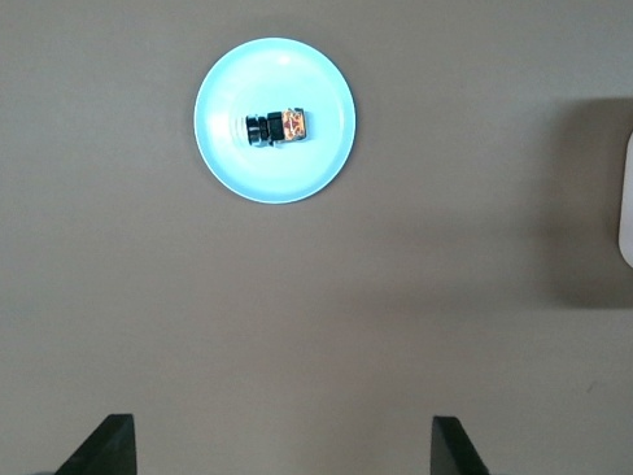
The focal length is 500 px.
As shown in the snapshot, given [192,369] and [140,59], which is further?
[192,369]

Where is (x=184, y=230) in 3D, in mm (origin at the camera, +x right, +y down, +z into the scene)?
(-162, -8, 621)

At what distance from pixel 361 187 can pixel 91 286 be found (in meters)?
0.360

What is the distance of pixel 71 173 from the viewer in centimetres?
61.0

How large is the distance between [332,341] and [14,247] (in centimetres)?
41.6

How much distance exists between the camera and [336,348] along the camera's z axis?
0.642 m

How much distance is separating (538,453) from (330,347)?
32.1 centimetres

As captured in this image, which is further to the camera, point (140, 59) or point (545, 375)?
point (545, 375)

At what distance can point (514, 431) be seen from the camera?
0.660 m

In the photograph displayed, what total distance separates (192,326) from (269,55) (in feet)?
1.126

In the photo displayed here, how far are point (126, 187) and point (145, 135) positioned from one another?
0.221ft

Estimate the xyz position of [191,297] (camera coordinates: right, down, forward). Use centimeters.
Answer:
(-15.8, 7.6, 63.3)

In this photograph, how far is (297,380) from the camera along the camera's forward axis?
649mm

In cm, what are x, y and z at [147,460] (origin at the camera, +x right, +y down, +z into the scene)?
(-22.9, 30.0, 66.5)

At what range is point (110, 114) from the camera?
601 mm

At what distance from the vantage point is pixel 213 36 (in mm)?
589

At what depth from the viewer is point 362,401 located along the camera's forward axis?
0.653m

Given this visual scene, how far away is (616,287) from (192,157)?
55.4cm

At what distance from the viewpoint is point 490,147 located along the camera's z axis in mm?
607

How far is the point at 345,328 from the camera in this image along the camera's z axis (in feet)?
2.095
